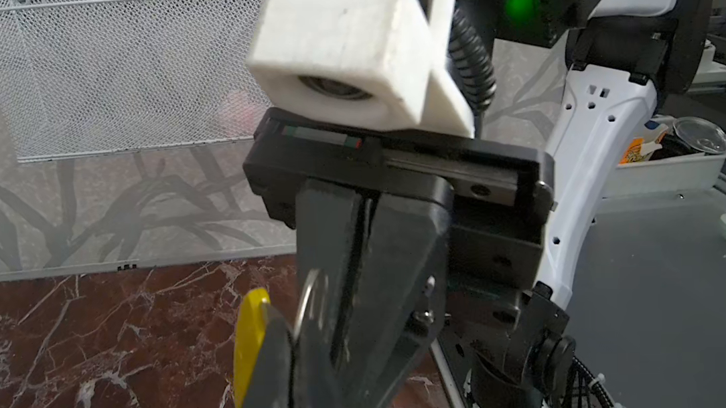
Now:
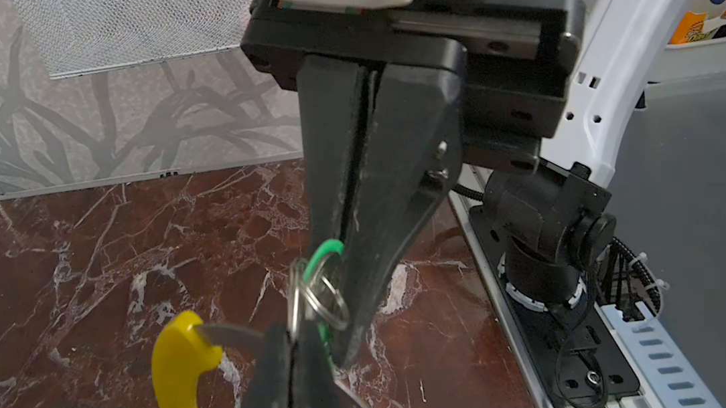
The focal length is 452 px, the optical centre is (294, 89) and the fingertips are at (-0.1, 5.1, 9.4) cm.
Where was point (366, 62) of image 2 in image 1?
[362, 190]
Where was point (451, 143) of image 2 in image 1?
[439, 280]
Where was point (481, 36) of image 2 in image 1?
[465, 179]
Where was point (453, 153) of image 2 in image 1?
[439, 293]
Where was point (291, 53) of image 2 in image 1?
[291, 176]
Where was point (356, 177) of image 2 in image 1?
[349, 303]
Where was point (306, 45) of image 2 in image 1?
[307, 169]
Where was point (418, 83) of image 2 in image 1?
[411, 213]
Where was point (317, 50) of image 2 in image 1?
[317, 175]
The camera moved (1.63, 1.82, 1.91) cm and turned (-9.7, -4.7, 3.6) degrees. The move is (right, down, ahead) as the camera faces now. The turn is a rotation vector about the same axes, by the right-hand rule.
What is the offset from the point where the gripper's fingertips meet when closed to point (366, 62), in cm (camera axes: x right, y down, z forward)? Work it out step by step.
Same point in image 1: (362, 190)
Lens distortion: small, but non-square pixels can throw off triangulation
Depth by eye ≈ 13.3 cm
Right of the camera = (x - centre x) · depth / focal length = (366 - 294) · 13.3 / 452 = 2.1 cm
Down from the camera = (y - centre y) · depth / focal length = (62 - 89) · 13.3 / 452 = -0.8 cm
Offset = (right, down, depth) - fingertips = (2.1, -0.8, 13.3) - (-0.1, 5.1, 9.4) = (2.2, -5.9, 3.9) cm
Is that point where the fingertips would close? no
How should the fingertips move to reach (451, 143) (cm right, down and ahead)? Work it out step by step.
Same point in image 1: (439, 280)
Lens distortion: small, but non-square pixels can throw off triangulation
Depth by eye ≈ 14.0 cm
Right of the camera = (x - centre x) · depth / focal length = (451 - 294) · 14.0 / 452 = 4.9 cm
Down from the camera = (y - centre y) · depth / focal length = (143 - 89) · 14.0 / 452 = 1.7 cm
Offset = (right, down, depth) - fingertips = (4.9, 1.7, 14.0) - (-0.1, 5.1, 9.4) = (5.0, -3.4, 4.6) cm
Is that point where the fingertips would close? no
